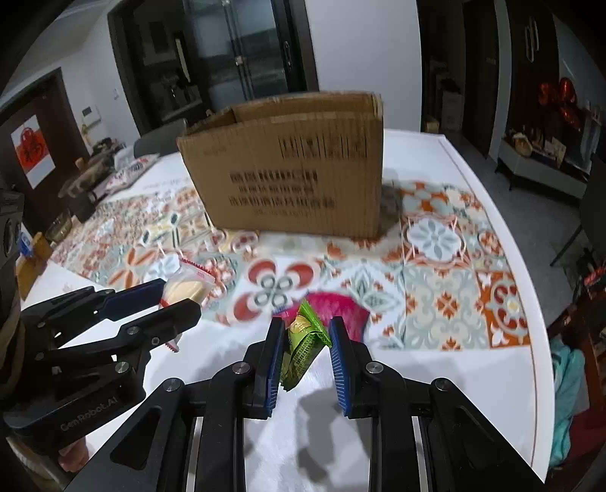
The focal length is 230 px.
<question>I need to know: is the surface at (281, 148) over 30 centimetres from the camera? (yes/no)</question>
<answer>No.</answer>
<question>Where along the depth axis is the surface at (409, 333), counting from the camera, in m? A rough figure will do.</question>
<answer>Approximately 0.19 metres.</answer>
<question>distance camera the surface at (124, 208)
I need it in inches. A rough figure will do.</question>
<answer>I'd estimate 20 inches.</answer>
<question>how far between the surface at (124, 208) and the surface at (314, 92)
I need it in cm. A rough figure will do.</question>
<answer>I get 117 centimetres.</answer>
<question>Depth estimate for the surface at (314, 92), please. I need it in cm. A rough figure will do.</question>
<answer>The surface at (314, 92) sits about 110 centimetres away.</answer>
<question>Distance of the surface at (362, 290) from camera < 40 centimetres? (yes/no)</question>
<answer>Yes.</answer>
